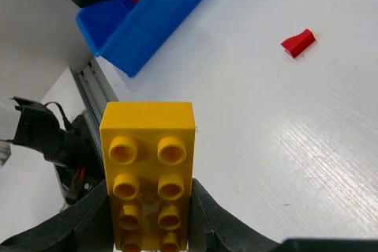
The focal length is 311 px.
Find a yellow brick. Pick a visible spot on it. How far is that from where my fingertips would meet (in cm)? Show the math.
Where the fingertips would meet: at (151, 184), depth ≈ 14.9 cm
Yellow brick: at (147, 178), depth ≈ 11.2 cm
Forward = object depth - fingertip depth = 11.2 - 14.9 = -3.7 cm
Right of the fingertips ≈ 0.0 cm
Down from the fingertips ≈ -0.7 cm
Total distance = √(forward² + right² + down²) = √((-3.7)² + 0.0² + (-0.7)²) = 3.8 cm
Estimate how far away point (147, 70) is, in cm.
55.9
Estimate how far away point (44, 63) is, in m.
0.743
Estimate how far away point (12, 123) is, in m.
0.458
